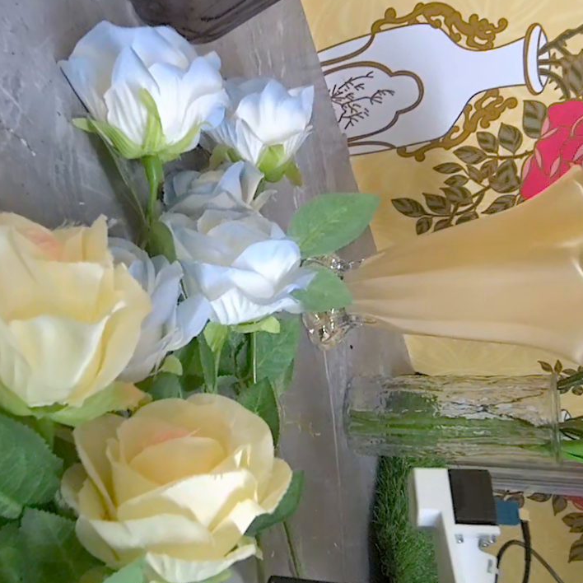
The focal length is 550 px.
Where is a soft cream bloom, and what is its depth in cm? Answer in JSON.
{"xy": [178, 478], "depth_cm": 17.9}
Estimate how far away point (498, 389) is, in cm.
51.3
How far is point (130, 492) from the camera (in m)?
0.175
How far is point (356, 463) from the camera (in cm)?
59.7
